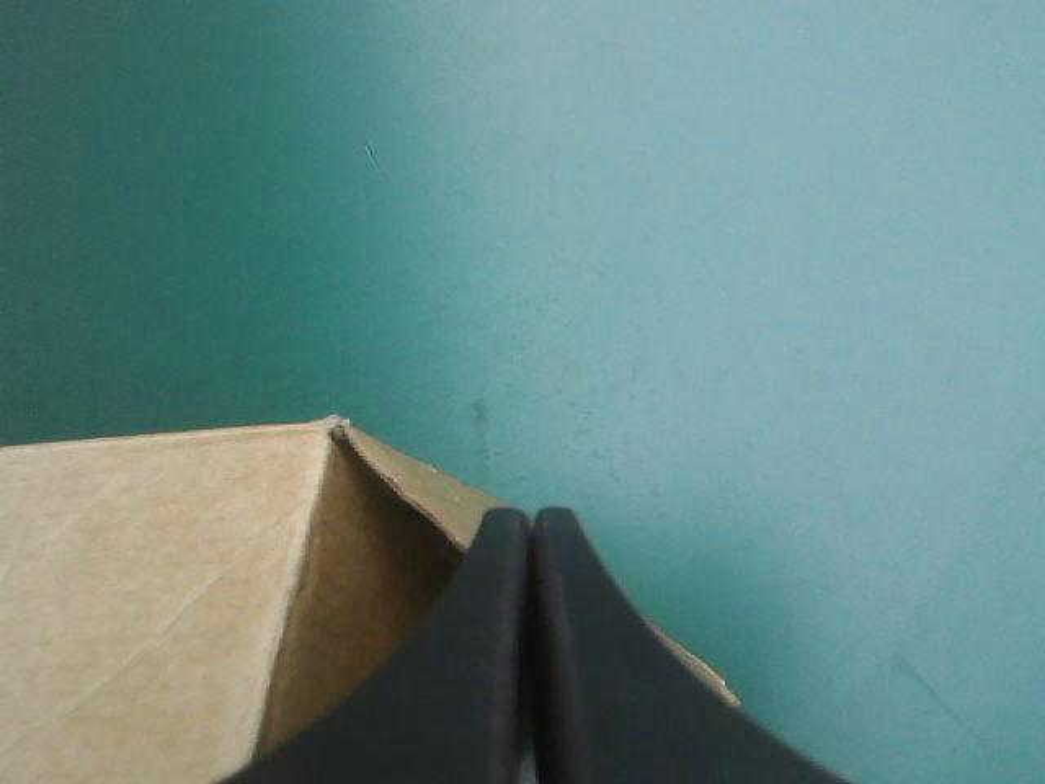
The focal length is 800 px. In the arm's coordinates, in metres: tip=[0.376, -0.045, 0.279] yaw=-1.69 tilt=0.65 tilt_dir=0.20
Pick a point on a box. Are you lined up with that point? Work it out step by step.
Box: at (208, 583)
Going straight down, the gripper lands at: (639, 564)
Error right in the picture ≈ -0.060 m
Error up in the picture ≈ -0.004 m
Picture right, in the arm's axes = (cos(yaw), sin(yaw)) = (cos(-1.69), sin(-1.69)) = (-0.119, -0.993)
Picture up, in the arm's axes = (-sin(yaw), cos(yaw)) = (0.993, -0.119)
Move = error right · picture right + error up · picture up = -0.060 · (-0.119, -0.993) + (-0.004) · (0.993, -0.119) = (0.003, 0.060) m
New position = tip + move = (0.376, -0.045) + (0.003, 0.060) = (0.379, 0.015) m
Distance to move = √(0.003² + 0.060²) = 0.060 m
Lined up (within 0.02 m)? 0.060 ≥ 0.02, so no
